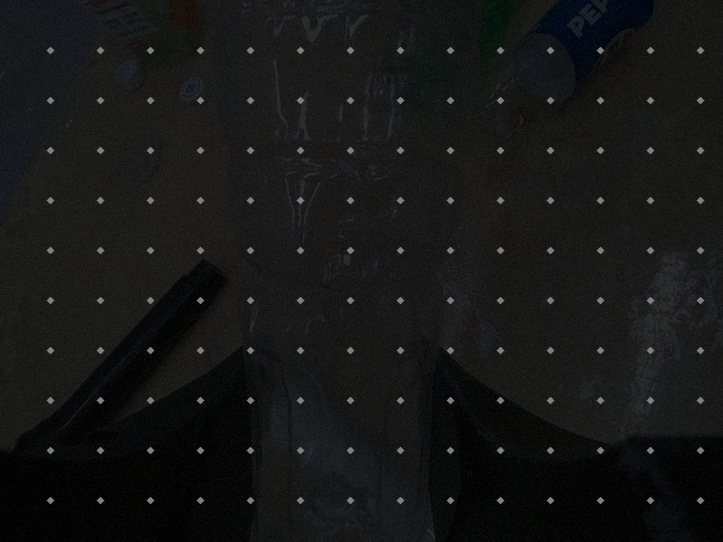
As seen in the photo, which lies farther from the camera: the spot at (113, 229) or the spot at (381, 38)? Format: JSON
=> {"result": "spot at (113, 229)"}
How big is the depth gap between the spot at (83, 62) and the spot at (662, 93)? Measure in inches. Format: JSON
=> {"result_in": 9.6}
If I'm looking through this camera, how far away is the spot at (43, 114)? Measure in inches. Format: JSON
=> {"result_in": 14.0}
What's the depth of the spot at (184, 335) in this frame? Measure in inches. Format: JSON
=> {"result_in": 14.8}
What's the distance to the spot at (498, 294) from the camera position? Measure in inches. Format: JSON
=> {"result_in": 12.0}
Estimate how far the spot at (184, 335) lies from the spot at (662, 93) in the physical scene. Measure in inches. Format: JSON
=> {"result_in": 16.3}
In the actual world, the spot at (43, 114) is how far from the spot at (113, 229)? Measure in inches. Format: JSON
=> {"result_in": 4.8}
